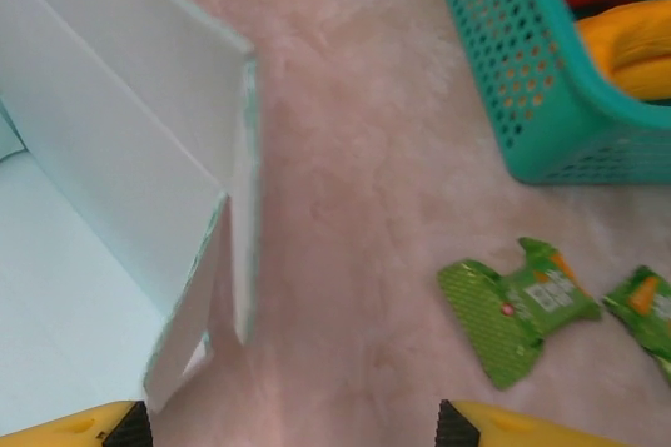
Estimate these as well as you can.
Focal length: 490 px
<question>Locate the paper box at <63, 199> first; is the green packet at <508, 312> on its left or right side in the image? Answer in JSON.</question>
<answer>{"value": "right"}</answer>
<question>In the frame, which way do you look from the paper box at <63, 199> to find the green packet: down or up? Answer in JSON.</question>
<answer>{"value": "down"}</answer>
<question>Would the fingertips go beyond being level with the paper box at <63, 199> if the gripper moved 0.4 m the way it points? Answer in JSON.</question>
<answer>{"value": true}</answer>
